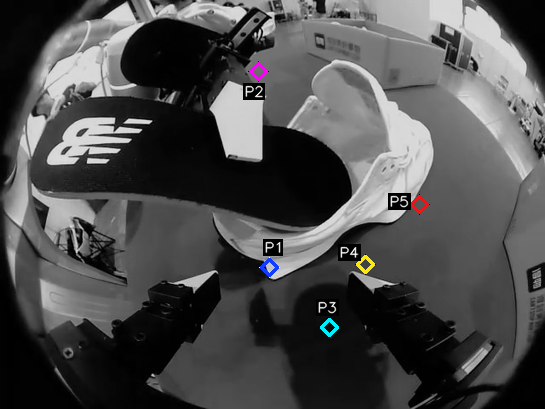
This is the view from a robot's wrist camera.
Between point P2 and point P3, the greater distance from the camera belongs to point P2.
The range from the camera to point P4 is 17.7 cm.
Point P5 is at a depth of 19.0 cm.
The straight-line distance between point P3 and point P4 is 8.0 cm.
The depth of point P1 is 17.6 cm.
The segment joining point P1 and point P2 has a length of 55.7 cm.
